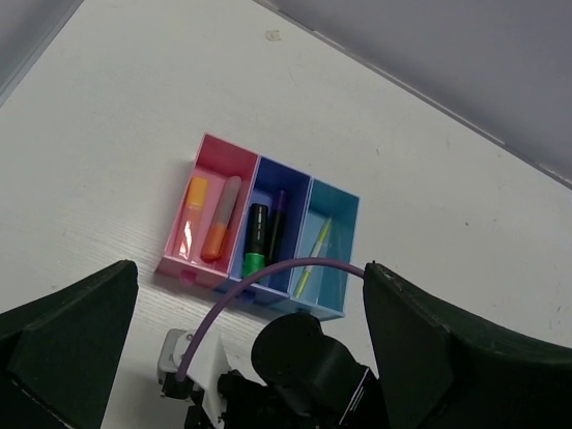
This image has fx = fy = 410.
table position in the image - (94, 129)
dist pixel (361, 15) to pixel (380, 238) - 15.5 inches
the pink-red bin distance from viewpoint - 20.2 inches
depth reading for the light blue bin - 22.5 inches
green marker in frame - Yes
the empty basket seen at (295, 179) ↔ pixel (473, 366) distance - No empty basket in this image
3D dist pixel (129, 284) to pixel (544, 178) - 37.5 inches
